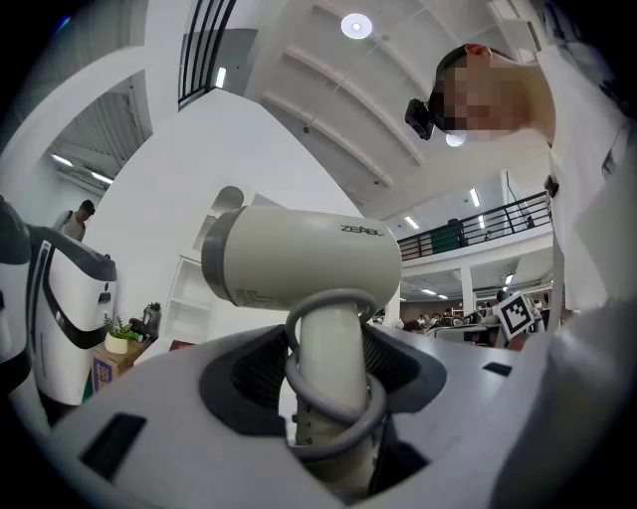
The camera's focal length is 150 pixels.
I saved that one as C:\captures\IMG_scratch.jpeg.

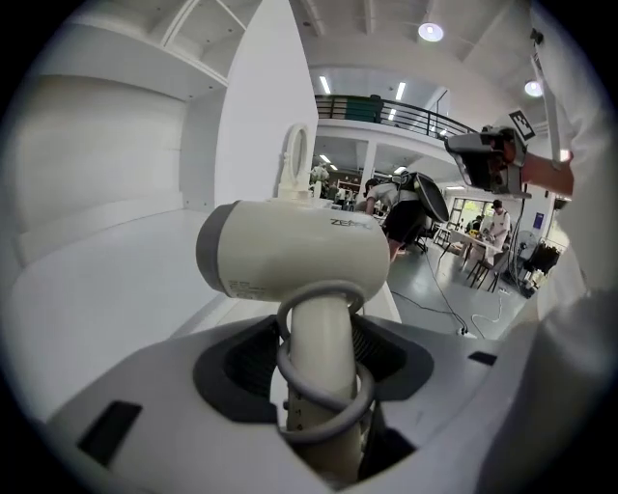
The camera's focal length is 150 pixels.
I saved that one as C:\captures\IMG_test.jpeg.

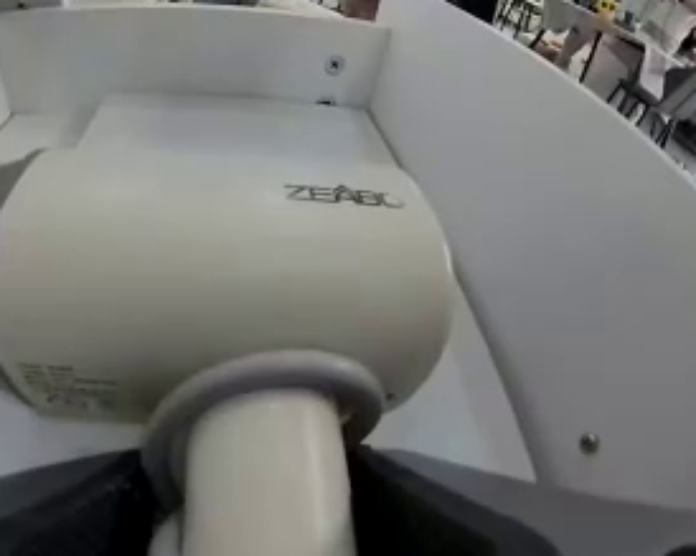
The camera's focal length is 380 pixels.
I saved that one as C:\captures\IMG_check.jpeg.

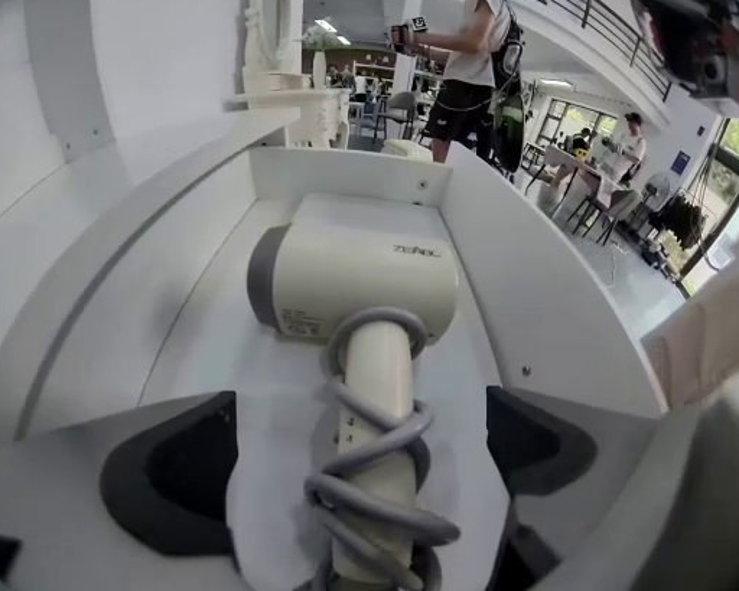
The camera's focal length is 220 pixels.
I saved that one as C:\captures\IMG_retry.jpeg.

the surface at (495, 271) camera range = 0.18 m
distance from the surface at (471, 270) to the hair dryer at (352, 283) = 0.16 m
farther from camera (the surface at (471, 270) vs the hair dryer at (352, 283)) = the surface at (471, 270)
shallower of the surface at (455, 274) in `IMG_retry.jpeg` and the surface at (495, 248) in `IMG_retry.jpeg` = the surface at (455, 274) in `IMG_retry.jpeg`
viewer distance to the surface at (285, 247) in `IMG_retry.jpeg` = 0.11 m
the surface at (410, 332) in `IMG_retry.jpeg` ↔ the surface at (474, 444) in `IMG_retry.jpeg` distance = 0.09 m
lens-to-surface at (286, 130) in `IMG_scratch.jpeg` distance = 1.82 m
